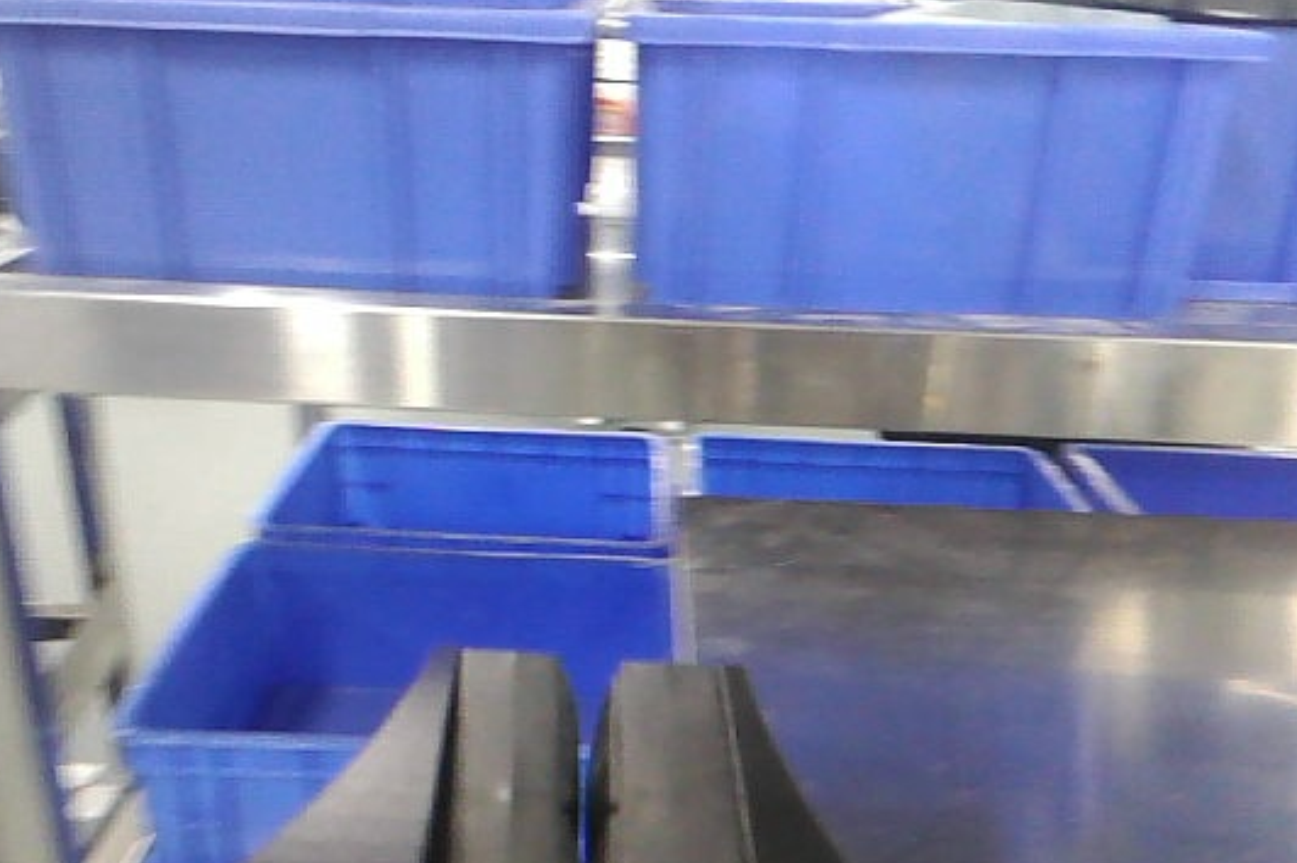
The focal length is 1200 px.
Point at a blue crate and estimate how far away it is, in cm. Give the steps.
Position in the image: (288, 145)
Edges: (14, 137), (589, 154)
Apparent size = sqrt((589 - 14)^2 + (154 - 137)^2) = 575 px
Actual size: about 32.7 cm
Distance from the camera = focal length * actual size / apparent size = 1200 * 32.7 / 575 = 68.2 cm
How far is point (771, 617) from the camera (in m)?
0.563
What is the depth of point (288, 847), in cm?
8.6
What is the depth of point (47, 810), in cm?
85.2
